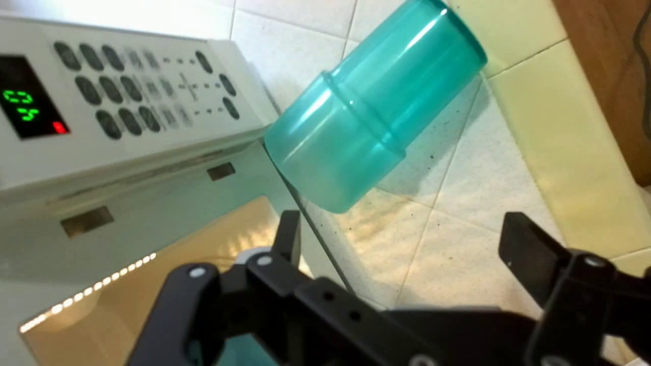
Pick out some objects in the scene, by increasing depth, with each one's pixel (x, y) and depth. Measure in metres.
- white microwave: [121, 152], 0.183 m
- teal plastic cup: [358, 119], 0.236 m

